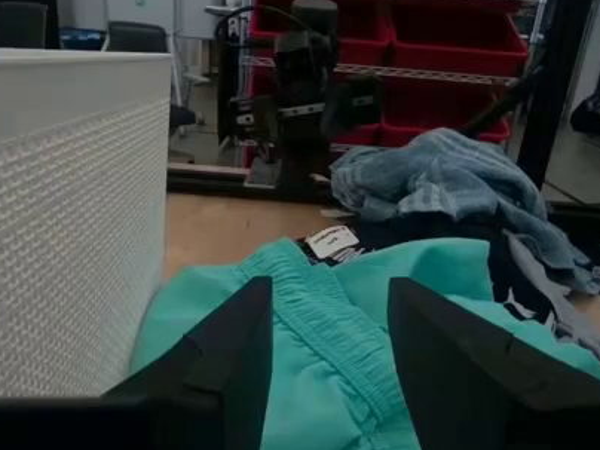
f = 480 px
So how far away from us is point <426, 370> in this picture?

8.7 cm

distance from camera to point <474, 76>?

200.8 cm

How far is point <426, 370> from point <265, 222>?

59.2 cm

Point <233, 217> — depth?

67.6 cm

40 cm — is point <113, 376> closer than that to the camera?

yes

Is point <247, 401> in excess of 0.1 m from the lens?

no

